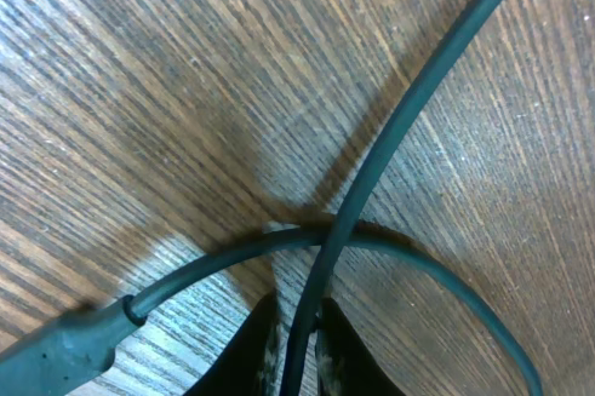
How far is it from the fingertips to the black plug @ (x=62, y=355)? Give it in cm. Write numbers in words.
five centimetres
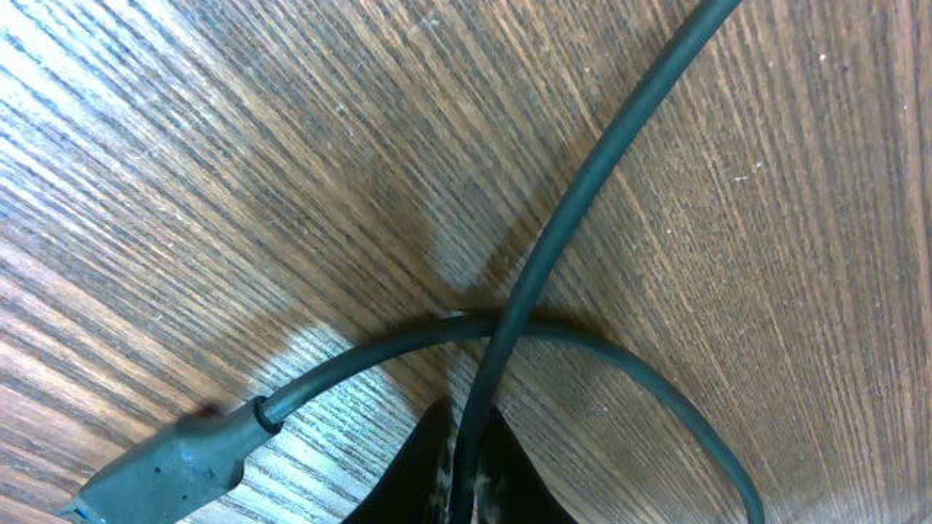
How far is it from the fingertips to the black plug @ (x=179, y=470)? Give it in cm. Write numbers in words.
five centimetres
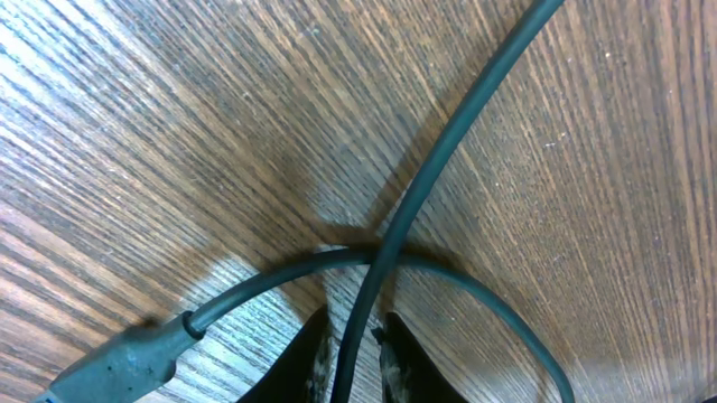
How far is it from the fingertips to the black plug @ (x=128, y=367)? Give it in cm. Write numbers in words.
five centimetres
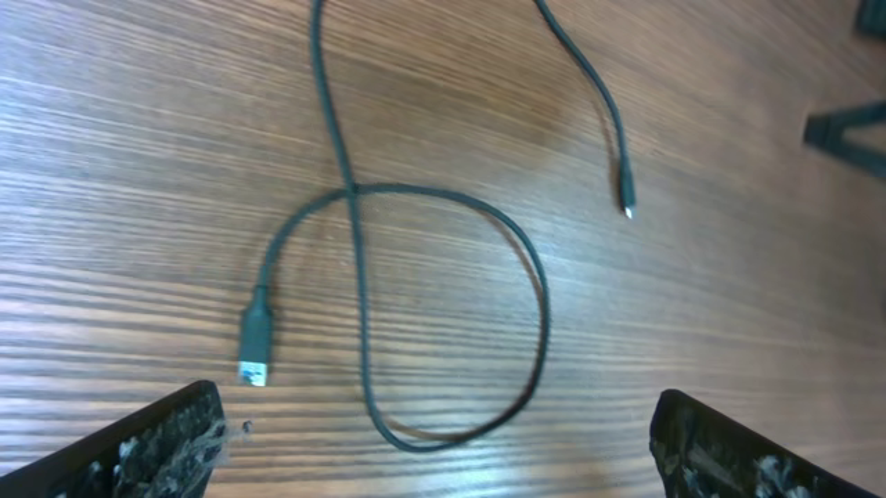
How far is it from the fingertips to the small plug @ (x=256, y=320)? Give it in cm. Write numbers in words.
fourteen centimetres
